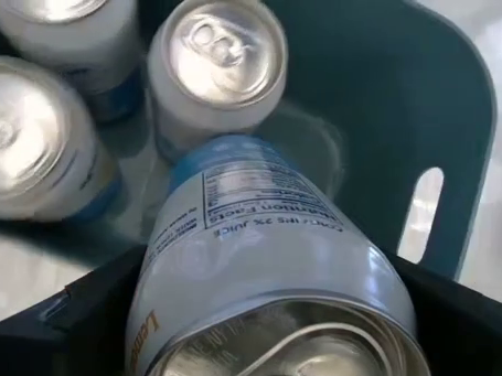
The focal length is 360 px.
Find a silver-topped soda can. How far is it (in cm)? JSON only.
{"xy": [13, 156], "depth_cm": 13.8}
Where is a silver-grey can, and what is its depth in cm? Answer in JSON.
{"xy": [216, 58], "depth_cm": 15.5}
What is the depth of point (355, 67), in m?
0.23
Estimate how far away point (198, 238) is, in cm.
7.8
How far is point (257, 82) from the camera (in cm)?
15.6
